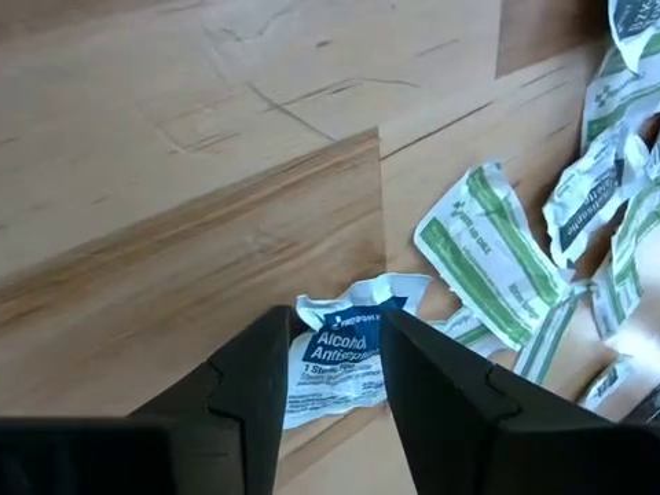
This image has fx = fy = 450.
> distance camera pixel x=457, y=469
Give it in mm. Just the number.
68
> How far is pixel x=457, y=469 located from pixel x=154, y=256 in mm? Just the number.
62
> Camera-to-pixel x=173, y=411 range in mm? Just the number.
57
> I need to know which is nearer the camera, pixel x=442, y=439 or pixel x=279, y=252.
pixel x=442, y=439
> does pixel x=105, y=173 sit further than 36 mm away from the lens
yes
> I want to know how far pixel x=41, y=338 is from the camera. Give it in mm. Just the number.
75
